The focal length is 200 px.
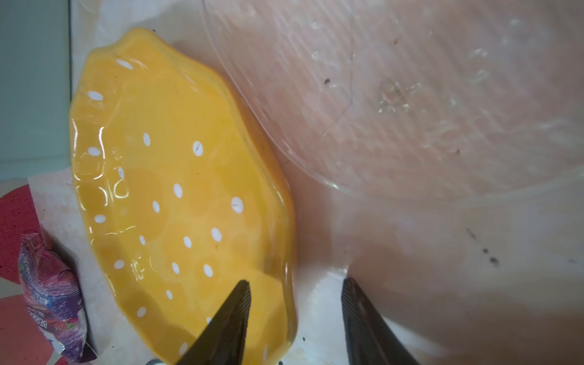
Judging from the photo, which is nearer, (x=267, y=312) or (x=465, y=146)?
(x=465, y=146)

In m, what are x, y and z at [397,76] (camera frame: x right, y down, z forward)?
(0.036, -0.032, 0.072)

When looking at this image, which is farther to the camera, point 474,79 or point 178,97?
point 178,97

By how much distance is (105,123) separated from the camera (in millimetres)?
144

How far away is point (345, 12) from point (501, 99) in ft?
0.189

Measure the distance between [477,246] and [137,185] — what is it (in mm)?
192

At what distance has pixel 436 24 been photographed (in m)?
0.065

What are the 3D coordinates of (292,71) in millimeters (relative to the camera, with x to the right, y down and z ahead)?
(-1, -42, 89)

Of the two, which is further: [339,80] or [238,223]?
[238,223]

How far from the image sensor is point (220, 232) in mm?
115

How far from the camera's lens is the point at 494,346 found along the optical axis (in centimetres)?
7.3

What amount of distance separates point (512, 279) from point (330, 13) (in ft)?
0.354

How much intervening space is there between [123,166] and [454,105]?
0.197 metres

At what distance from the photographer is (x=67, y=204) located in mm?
246

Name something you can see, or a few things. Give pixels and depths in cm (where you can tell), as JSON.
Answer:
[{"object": "yellow dotted plate", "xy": [176, 195], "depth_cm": 12.7}, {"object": "clear glass plate", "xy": [394, 94]}]

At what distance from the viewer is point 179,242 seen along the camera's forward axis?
13.6cm

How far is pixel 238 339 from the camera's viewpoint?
78 mm

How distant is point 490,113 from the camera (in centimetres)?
6.3
